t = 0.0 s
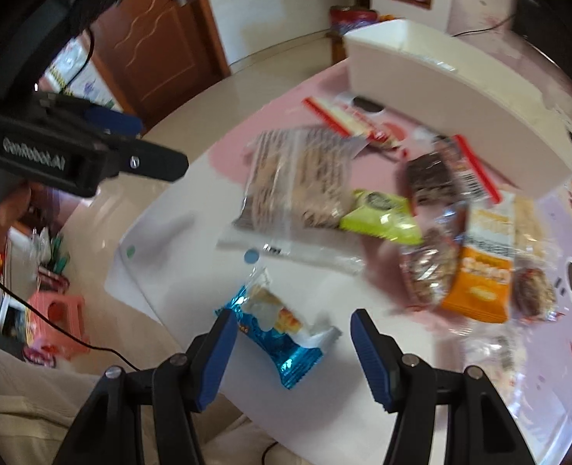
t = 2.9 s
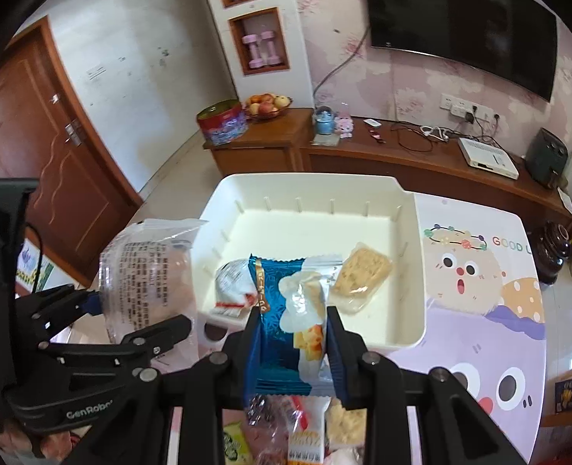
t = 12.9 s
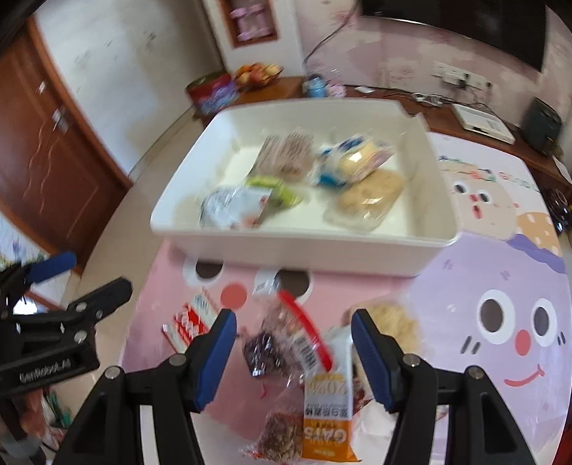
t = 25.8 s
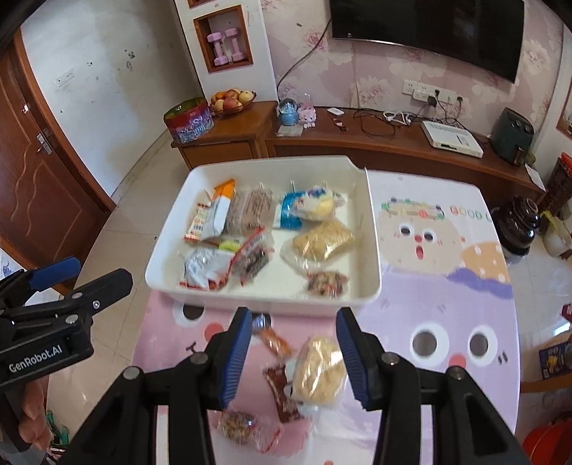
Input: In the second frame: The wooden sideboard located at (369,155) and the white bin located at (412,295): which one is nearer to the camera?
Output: I'd say the white bin.
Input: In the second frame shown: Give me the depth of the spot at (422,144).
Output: The depth is 100.6 cm.
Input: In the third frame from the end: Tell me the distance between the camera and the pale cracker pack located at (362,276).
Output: Maybe 29.7 cm.
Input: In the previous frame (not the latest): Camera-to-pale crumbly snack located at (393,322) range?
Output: Roughly 18.1 cm from the viewpoint.
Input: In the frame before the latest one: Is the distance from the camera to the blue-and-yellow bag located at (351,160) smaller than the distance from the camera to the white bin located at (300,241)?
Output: No
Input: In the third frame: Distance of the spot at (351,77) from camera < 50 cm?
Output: No
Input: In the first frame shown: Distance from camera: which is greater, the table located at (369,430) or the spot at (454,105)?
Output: Probably the spot at (454,105).
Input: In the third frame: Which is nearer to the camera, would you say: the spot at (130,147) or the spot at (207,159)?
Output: The spot at (207,159), it seems.
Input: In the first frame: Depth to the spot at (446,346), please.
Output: 12.6 cm.
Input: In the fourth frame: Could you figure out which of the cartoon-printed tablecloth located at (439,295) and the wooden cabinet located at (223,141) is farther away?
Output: The wooden cabinet is the farther one.
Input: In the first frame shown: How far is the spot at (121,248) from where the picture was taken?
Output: Estimated at 20.8 cm.
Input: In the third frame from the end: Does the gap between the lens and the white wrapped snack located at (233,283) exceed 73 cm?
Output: No
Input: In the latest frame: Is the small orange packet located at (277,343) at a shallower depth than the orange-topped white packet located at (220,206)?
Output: Yes
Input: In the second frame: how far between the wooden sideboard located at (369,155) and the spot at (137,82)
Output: Just about 198.6 cm.
